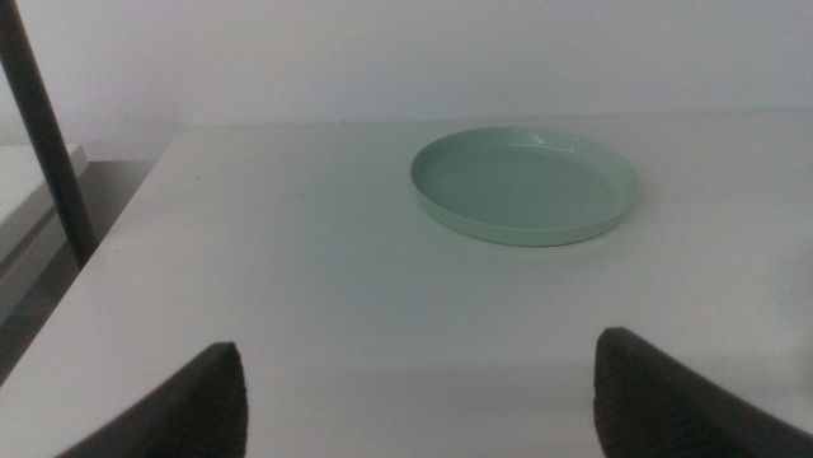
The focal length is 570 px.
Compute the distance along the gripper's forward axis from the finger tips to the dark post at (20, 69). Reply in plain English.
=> Along the gripper's pointing direction, the dark post at (20, 69) lies ahead of the fingertips by 27.0 centimeters.
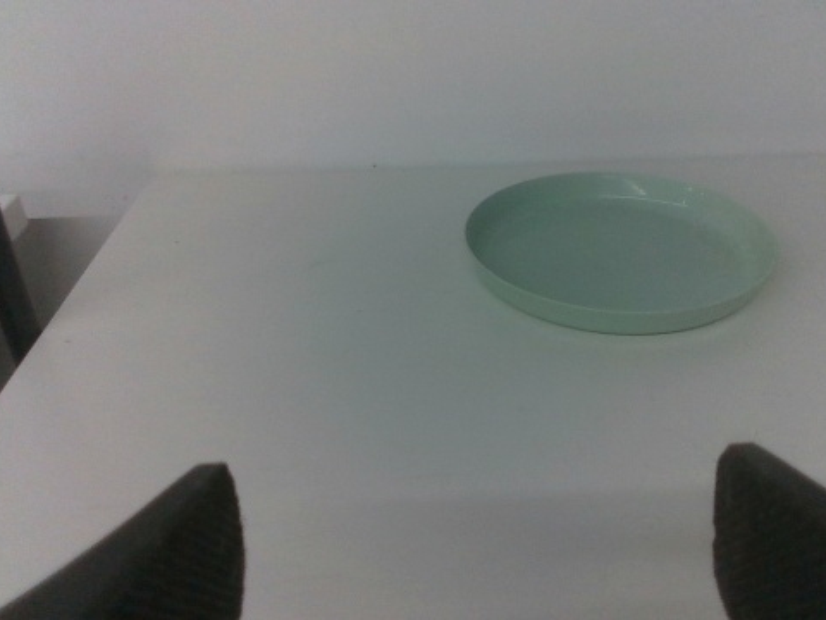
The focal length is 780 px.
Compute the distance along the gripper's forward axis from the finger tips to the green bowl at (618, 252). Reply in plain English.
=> Along the gripper's pointing direction, the green bowl at (618, 252) lies ahead of the fingertips by 38.0 centimeters.
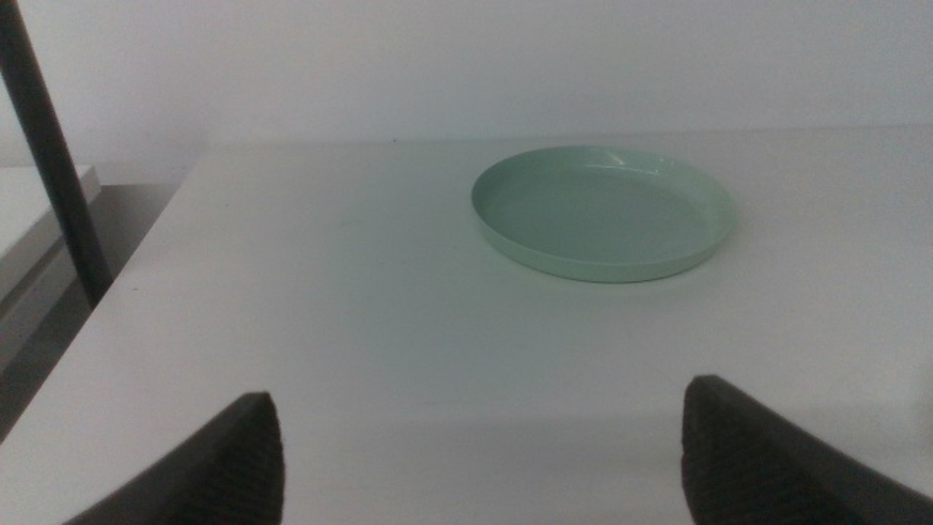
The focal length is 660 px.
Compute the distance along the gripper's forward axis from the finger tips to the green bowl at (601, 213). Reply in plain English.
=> Along the gripper's pointing direction, the green bowl at (601, 213) lies ahead of the fingertips by 38.0 centimeters.
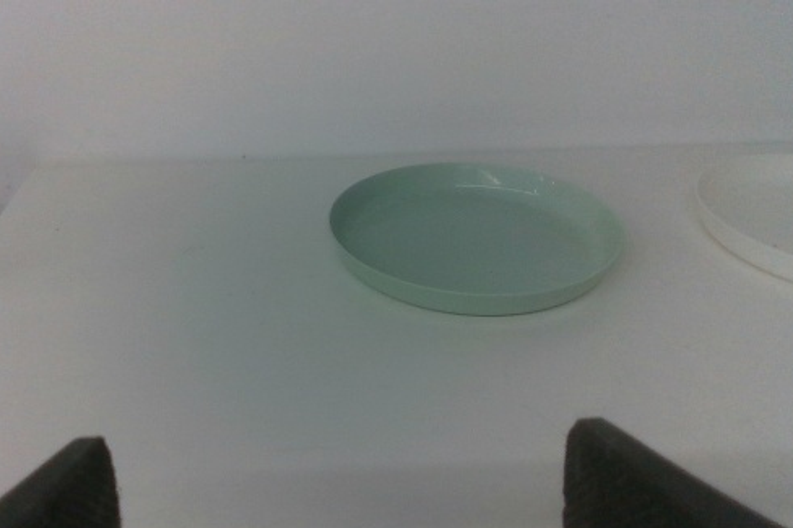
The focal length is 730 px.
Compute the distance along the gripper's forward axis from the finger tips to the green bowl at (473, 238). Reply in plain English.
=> Along the gripper's pointing direction, the green bowl at (473, 238) lies ahead of the fingertips by 38.0 centimeters.
